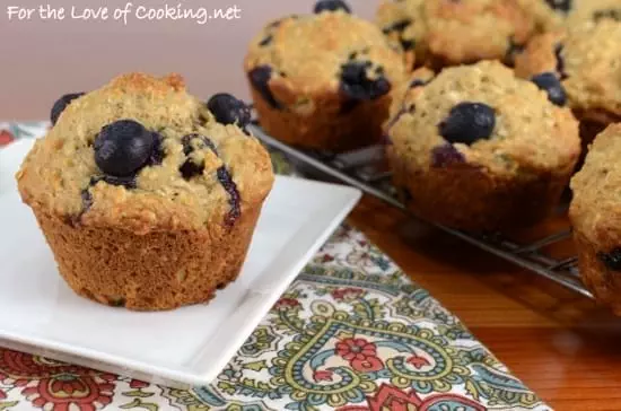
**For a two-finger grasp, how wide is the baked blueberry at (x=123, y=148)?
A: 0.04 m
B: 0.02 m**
B

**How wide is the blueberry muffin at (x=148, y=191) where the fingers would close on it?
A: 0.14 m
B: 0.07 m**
B

